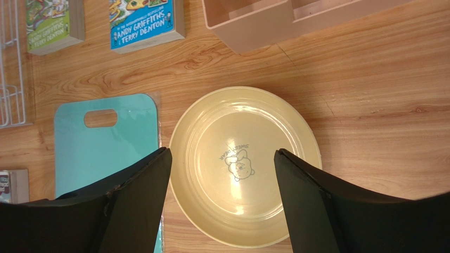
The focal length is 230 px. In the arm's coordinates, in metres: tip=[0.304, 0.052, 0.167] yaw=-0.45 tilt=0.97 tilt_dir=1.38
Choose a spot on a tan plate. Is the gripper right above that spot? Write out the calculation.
Tan plate: pixel (239, 123)
Spot straight below the gripper: (264, 143)
Gap right in the image: about -0.031 m
Gap up in the image: about 0.026 m
Image right, in the arm's axes = (cos(yaw), sin(yaw)) = (cos(-0.45), sin(-0.45)) = (0.900, -0.435)
Image up, in the arm's axes = (-sin(yaw), cos(yaw)) = (0.435, 0.900)
Move = gap right * image right + gap up * image up = -0.031 * (0.900, -0.435) + 0.026 * (0.435, 0.900) = (-0.017, 0.037) m
Goal = tip + move = (0.304, 0.052) + (-0.017, 0.037) = (0.287, 0.089) m
Distance to move = sqrt((-0.017)^2 + 0.037^2) = 0.041 m
Lined up (within 0.02 m)? 0.041 >= 0.02, so no
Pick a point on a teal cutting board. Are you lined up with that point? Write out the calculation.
Teal cutting board: pixel (96, 151)
Spot straight below the gripper: (264, 143)
Gap right in the image: about -0.305 m
Gap up in the image: about -0.016 m
Image right, in the arm's axes = (cos(yaw), sin(yaw)) = (cos(-0.45), sin(-0.45)) = (0.900, -0.435)
Image up, in the arm's axes = (-sin(yaw), cos(yaw)) = (0.435, 0.900)
Move = gap right * image right + gap up * image up = -0.305 * (0.900, -0.435) + (-0.016) * (0.435, 0.900) = (-0.281, 0.118) m
Goal = tip + move = (0.304, 0.052) + (-0.281, 0.118) = (0.023, 0.170) m
Distance to move = sqrt((-0.281)^2 + 0.118^2) = 0.305 m
Lined up (within 0.02 m)? 0.305 >= 0.02, so no
